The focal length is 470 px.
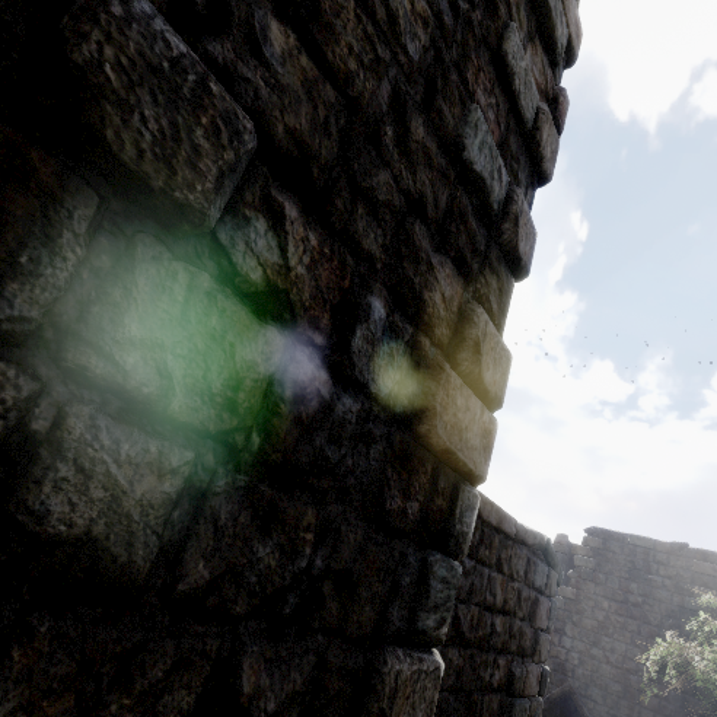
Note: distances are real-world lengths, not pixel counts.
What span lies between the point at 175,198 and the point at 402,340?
1071 mm

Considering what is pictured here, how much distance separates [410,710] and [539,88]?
11.9 ft

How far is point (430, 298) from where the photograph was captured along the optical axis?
209 cm

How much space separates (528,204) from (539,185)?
29cm

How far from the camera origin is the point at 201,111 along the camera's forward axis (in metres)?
1.12

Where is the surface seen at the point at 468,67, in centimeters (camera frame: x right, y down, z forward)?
(55, -145, 238)

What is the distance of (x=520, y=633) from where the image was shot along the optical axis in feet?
19.5

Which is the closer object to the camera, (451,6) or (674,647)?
(451,6)

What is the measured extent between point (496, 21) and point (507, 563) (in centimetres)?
538

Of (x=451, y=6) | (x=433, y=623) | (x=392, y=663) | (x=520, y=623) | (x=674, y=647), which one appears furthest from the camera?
(x=674, y=647)

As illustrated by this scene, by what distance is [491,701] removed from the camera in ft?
17.2

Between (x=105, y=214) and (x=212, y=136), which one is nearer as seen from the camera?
(x=105, y=214)

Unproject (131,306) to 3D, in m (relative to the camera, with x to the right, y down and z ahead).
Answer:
(-0.52, -0.12, 1.07)

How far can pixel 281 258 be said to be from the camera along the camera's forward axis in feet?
4.65

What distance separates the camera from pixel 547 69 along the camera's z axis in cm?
331

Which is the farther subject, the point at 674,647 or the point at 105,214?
the point at 674,647

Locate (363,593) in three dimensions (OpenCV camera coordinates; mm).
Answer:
(18, 875, 1702)

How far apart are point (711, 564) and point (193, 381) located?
807 inches

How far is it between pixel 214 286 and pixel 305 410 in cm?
48

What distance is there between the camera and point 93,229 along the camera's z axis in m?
1.01

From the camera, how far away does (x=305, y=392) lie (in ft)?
4.87

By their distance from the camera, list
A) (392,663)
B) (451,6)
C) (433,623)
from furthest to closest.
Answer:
(451,6) → (433,623) → (392,663)

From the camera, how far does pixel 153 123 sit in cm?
103
